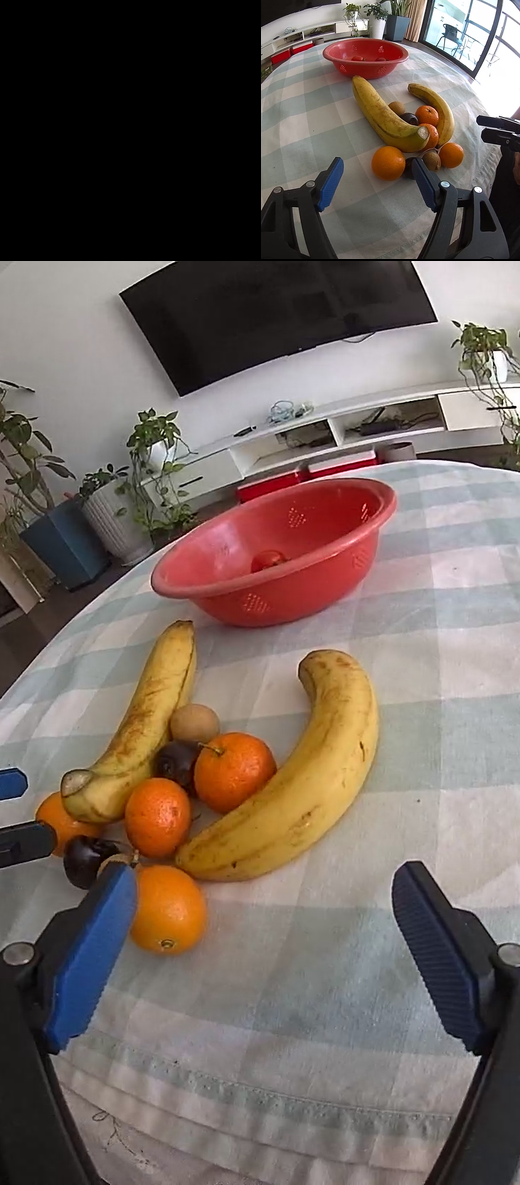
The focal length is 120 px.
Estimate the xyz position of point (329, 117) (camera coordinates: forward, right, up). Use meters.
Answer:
(0.177, -0.097, 0.019)

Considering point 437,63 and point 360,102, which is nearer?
point 360,102

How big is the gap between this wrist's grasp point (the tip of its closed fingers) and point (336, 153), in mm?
57

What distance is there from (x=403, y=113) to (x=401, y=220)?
14.5 centimetres

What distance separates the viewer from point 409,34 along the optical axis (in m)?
1.992

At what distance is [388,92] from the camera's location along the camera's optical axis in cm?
23.3

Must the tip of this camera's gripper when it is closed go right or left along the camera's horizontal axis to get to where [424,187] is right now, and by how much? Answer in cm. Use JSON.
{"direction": "right", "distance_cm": 4.1}

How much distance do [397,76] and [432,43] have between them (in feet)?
9.334

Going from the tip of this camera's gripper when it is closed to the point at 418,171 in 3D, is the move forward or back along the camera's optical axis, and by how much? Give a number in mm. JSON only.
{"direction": "back", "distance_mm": 29}

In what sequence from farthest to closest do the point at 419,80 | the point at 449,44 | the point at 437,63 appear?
the point at 449,44 → the point at 437,63 → the point at 419,80

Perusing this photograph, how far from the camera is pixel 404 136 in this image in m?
0.131

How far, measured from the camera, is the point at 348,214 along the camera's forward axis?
108 millimetres

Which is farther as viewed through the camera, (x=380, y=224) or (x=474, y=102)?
(x=474, y=102)

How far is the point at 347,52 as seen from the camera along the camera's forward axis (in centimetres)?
27.6

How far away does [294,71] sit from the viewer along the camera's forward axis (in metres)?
0.233

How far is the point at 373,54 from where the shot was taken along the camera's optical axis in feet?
1.001

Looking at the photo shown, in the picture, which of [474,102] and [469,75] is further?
[469,75]

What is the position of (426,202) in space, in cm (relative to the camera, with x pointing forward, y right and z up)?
(7.6, 2.8, -5.3)

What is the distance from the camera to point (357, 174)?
0.453 ft

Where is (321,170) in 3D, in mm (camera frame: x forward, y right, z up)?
(130, -84, -51)

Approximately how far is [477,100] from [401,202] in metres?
0.352

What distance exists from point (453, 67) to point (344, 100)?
218.7 cm

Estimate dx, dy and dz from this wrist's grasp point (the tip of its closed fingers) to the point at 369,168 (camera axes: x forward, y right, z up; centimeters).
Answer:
(1.6, -1.1, -1.6)

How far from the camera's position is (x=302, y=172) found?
121 millimetres

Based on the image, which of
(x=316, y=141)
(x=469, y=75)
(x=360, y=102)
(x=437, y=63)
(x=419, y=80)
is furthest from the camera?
(x=469, y=75)

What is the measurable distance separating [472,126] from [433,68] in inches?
8.99

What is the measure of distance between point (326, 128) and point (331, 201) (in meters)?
0.104
